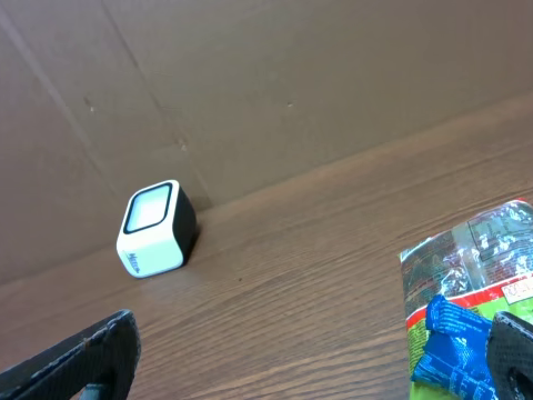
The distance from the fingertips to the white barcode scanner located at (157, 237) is 441 mm.
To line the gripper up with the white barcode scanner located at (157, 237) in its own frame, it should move 210 mm to the left and 178 mm down.
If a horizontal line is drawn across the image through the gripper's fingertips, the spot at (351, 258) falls above it.
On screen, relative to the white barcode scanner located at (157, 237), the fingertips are lower.
